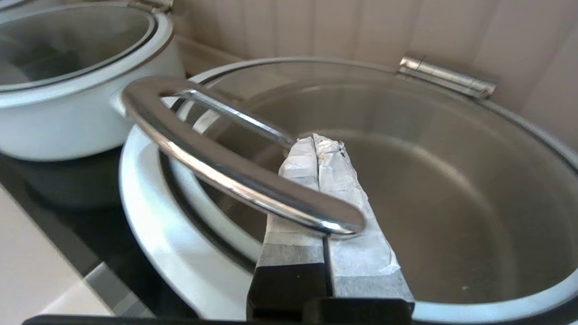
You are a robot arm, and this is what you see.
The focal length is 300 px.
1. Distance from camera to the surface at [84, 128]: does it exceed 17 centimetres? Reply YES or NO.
YES.
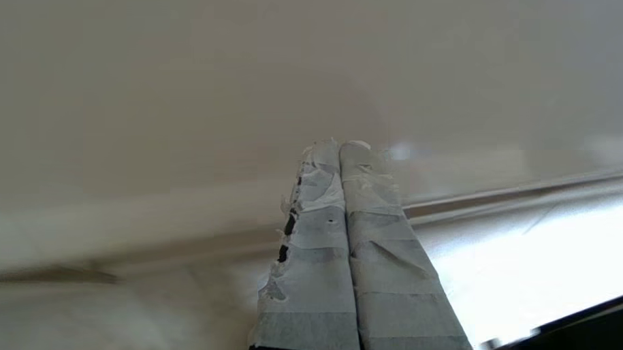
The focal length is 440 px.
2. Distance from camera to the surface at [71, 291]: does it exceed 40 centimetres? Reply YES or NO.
NO.
